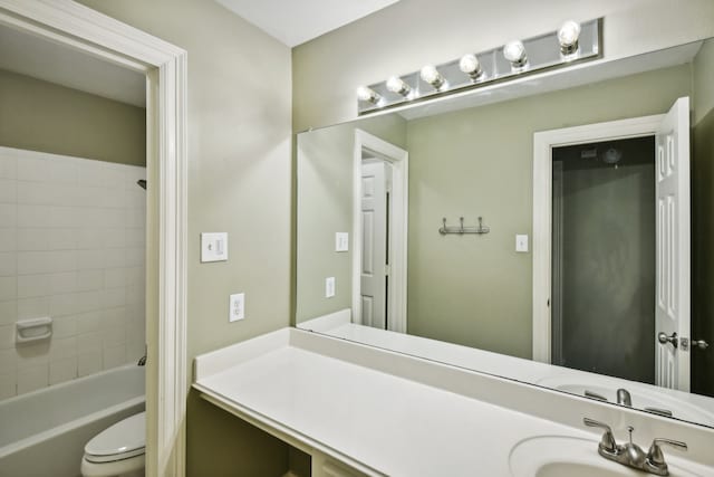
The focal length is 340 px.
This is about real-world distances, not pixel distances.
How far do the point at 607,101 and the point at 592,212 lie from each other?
0.34 metres

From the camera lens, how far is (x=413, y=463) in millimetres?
840

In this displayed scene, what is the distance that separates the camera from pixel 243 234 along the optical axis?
5.03 feet

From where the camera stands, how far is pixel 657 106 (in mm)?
945

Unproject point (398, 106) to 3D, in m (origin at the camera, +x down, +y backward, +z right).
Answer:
(-0.56, -1.44, 0.18)

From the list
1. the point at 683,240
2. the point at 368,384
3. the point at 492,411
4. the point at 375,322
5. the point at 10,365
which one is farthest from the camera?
the point at 10,365

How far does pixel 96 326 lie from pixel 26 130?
135cm

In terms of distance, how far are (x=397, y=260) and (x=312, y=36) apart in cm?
117

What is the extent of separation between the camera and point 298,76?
5.74 feet

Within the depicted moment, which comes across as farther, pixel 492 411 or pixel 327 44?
pixel 327 44

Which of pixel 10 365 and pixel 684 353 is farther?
pixel 10 365

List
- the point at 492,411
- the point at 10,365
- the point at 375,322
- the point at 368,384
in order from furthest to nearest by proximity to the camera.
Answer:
the point at 10,365, the point at 375,322, the point at 368,384, the point at 492,411

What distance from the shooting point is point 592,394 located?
3.37 ft

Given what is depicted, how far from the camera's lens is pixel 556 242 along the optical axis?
111 centimetres

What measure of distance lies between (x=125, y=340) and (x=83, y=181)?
47.0 inches

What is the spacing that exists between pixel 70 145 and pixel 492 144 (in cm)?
268

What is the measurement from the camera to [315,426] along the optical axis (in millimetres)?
1017

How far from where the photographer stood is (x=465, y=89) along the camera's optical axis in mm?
1273

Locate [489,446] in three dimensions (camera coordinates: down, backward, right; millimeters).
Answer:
(565, -918, 360)

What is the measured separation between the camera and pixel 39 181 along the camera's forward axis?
2.16 meters

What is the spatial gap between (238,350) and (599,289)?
140 cm

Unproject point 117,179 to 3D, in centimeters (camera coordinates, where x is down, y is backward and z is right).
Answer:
(-44, -253, -179)

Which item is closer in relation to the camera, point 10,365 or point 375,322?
point 375,322
